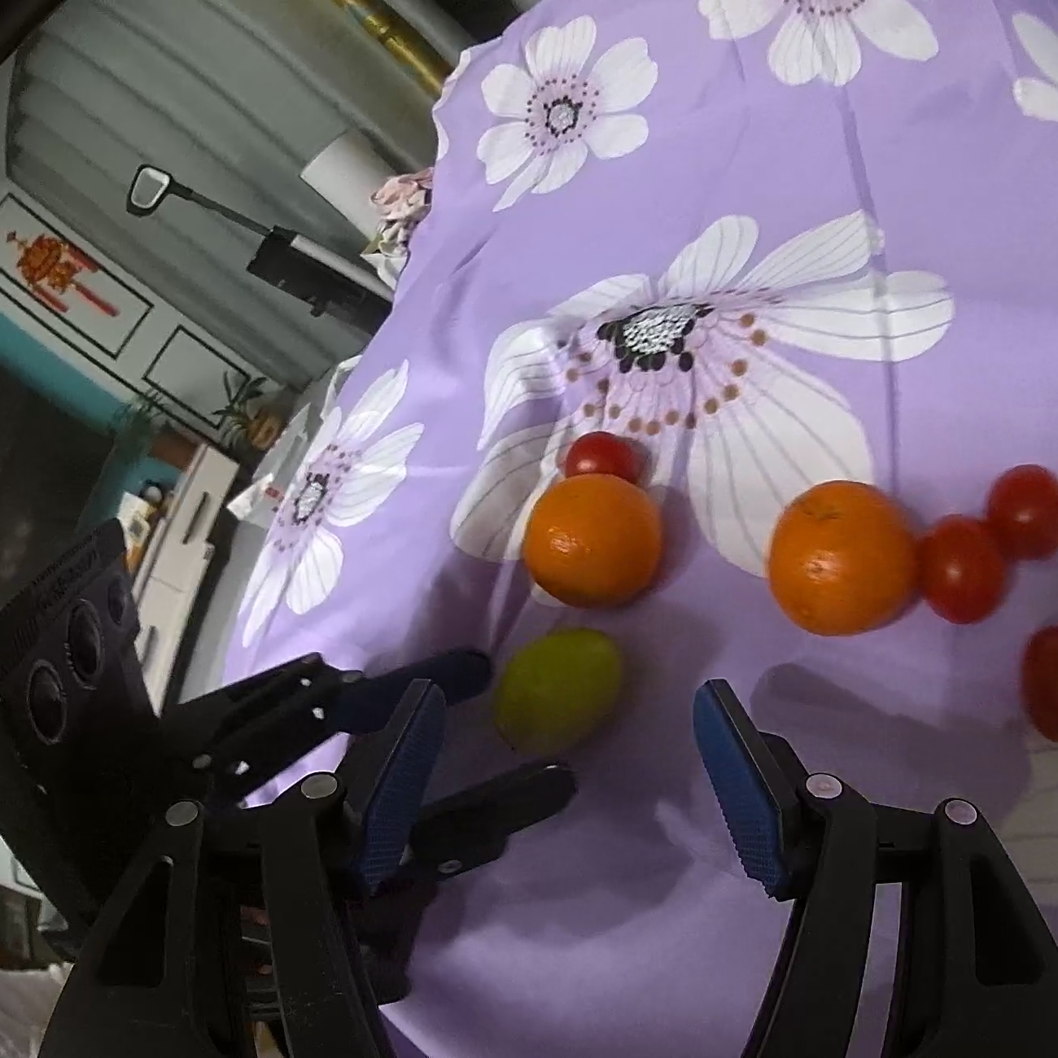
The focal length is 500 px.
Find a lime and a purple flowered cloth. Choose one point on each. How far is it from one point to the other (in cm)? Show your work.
Lime: at (560, 684), depth ≈ 14.5 cm
Purple flowered cloth: at (917, 247), depth ≈ 15.9 cm
Offset in the image plane ≈ 24.7 cm
Depth offset = 15.9 − 14.5 = 1.4 cm
Distance = √(offset in the image plane² + depth offset²) = √(24.7² + 1.4²) = 24.7 cm
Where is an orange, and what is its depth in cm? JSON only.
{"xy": [840, 567], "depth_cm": 10.9}
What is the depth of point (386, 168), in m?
0.844
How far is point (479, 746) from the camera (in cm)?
17.9
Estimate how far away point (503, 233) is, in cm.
40.6
